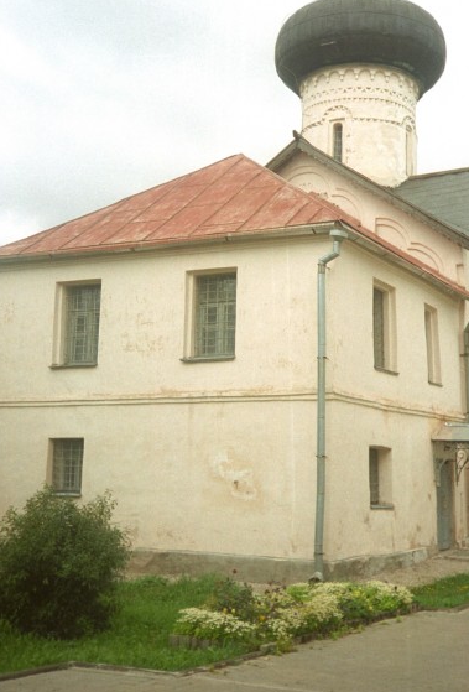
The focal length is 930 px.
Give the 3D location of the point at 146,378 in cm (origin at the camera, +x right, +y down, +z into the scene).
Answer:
(-142, 52, 1509)

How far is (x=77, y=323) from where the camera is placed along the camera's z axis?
640 inches

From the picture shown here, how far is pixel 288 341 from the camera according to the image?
13.9 m

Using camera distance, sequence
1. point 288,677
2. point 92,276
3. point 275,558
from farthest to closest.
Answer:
1. point 92,276
2. point 275,558
3. point 288,677

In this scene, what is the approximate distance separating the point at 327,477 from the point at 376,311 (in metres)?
3.70

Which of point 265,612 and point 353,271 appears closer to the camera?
point 265,612

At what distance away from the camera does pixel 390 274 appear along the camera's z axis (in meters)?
15.9

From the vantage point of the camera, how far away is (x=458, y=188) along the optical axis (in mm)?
21655

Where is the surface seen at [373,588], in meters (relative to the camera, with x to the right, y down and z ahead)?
(1.61, 2.81, 10.87)

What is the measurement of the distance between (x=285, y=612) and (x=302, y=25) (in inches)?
692

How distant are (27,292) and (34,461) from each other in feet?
9.78

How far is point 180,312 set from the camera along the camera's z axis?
49.2ft

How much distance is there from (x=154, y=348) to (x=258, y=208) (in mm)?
2852

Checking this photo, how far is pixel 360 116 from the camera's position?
2318cm

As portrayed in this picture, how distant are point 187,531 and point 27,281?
548cm

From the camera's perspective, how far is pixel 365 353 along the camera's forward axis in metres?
14.9

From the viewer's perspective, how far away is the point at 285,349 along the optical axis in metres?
14.0

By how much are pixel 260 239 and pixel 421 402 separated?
478 cm

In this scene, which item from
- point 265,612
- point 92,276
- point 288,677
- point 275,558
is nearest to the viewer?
point 288,677

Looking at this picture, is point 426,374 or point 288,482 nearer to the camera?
point 288,482

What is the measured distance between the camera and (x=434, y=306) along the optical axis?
1790 cm

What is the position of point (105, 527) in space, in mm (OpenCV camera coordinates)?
(-1335, 1887, 9777)
